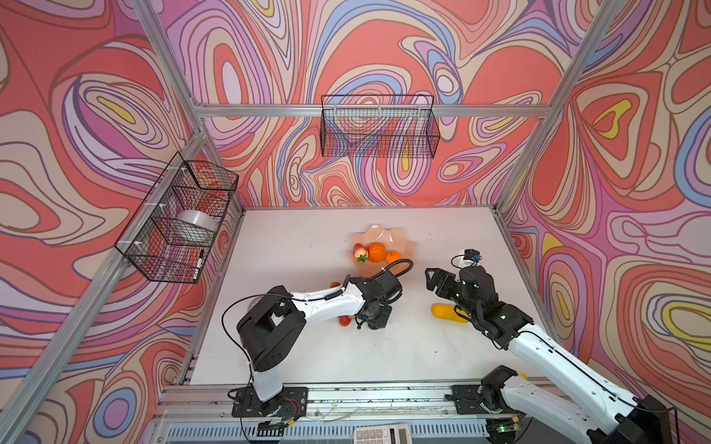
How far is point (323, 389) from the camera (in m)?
0.778
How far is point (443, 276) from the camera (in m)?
0.713
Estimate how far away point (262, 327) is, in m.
0.482
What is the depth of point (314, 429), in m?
0.710
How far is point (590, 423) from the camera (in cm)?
47.8
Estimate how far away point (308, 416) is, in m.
0.731
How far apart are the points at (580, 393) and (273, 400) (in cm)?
61.2
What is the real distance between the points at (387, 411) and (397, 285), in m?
0.349
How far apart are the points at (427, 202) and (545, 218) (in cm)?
46.8
